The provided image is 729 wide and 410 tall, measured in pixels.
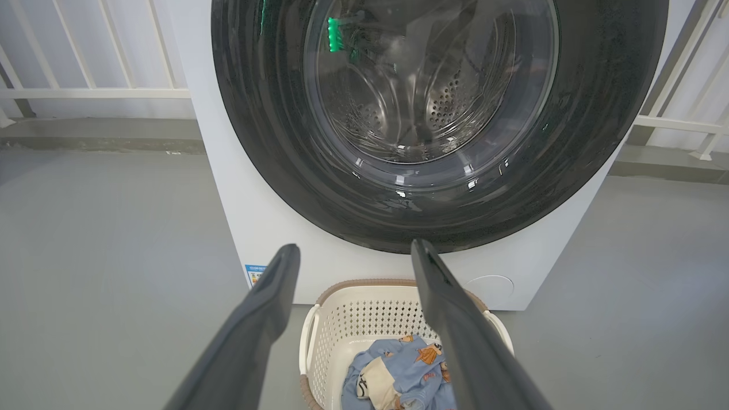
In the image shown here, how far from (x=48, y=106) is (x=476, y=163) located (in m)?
1.620

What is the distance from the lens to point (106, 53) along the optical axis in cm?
93.3

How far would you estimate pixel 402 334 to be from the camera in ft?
1.735

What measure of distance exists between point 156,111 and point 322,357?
47.20 inches

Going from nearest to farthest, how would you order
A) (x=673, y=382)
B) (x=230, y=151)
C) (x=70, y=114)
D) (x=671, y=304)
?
(x=230, y=151) → (x=673, y=382) → (x=671, y=304) → (x=70, y=114)

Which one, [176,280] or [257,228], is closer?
[257,228]

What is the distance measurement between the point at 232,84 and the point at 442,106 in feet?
0.862

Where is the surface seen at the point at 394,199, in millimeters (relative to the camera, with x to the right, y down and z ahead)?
(42, -7, 396)

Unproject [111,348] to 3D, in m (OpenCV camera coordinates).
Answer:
(-0.453, 0.259, 0.492)

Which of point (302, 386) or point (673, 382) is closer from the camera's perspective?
point (302, 386)

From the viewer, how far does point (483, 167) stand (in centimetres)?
38.8

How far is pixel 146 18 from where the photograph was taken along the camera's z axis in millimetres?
880

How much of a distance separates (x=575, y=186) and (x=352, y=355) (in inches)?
16.99

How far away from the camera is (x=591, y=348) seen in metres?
0.522

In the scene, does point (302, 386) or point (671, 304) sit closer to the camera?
point (302, 386)

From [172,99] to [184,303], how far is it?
895 millimetres

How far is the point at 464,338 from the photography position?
0.067 metres

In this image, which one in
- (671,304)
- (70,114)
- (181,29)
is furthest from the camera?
(70,114)

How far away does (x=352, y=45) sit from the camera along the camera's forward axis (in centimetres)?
33.4

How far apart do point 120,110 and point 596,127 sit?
59.43 inches

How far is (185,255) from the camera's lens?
67.5 centimetres

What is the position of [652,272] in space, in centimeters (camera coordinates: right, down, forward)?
(71.5, 16.8, 67.8)

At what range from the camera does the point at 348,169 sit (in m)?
0.391
